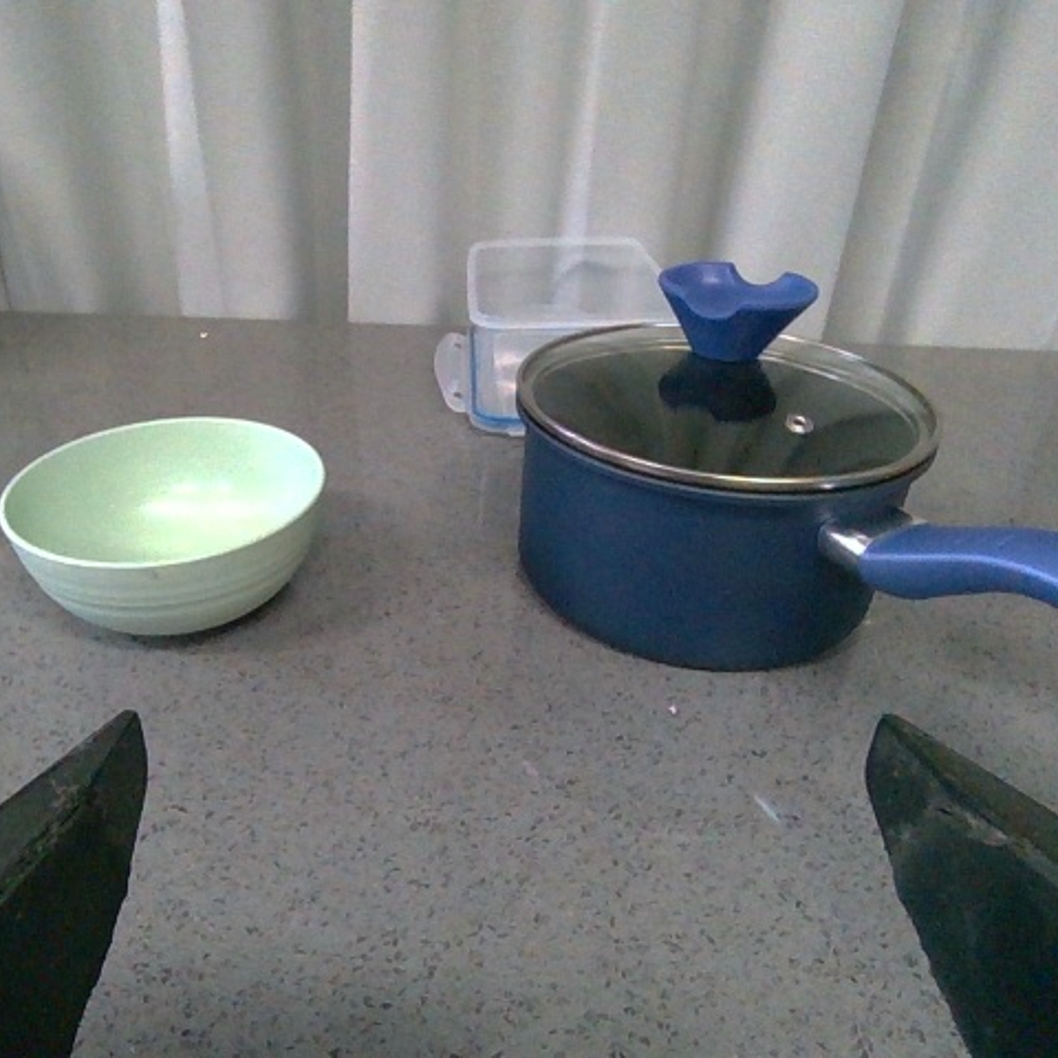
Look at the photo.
Prompt: What's the minimum gripper opening that fits around the green bowl at 164,527? (Unit: inches) Answer in a sentence.
Response: To fit around the green bowl at 164,527, the fingers should spread 4.9 in.

